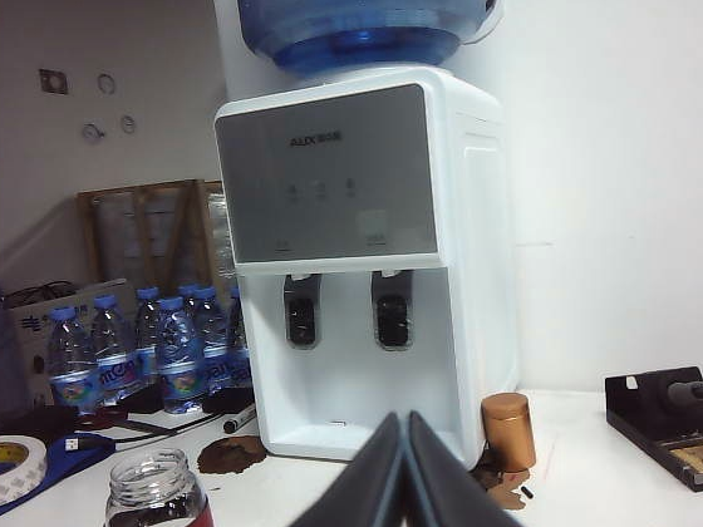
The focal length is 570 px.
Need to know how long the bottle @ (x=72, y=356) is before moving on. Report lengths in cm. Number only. 15.2
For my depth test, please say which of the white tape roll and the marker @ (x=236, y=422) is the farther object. marker
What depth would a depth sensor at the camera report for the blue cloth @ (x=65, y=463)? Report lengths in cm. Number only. 65.4
